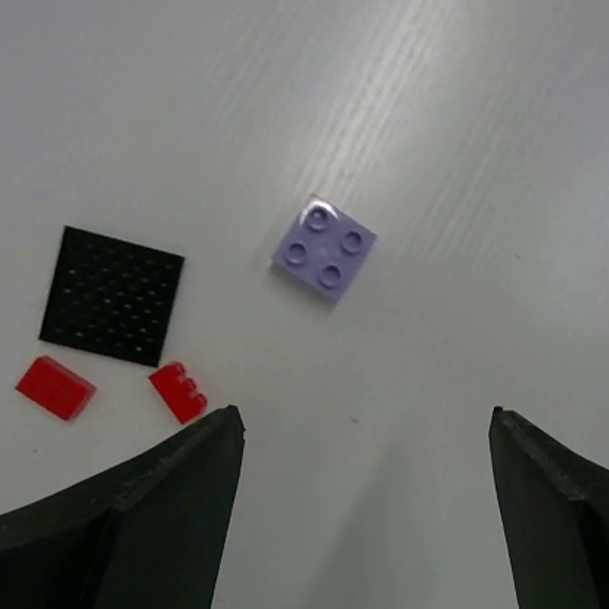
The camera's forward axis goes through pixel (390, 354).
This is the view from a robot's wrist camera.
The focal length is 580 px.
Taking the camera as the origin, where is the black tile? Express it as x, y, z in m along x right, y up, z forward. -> (-0.113, 0.028, 0.234)
